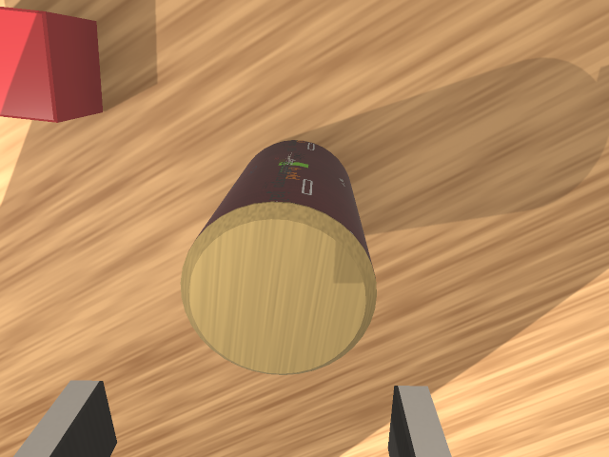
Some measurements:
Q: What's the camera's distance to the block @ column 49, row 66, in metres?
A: 0.186 m
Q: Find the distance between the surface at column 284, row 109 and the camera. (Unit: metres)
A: 0.234 m
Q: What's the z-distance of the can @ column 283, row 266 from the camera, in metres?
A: 0.134 m
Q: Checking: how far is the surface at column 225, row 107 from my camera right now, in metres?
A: 0.235 m
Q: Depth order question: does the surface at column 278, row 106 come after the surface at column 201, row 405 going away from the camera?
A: nope
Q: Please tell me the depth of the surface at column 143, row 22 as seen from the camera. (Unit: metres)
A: 0.221 m
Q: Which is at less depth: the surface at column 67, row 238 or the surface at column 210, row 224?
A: the surface at column 210, row 224
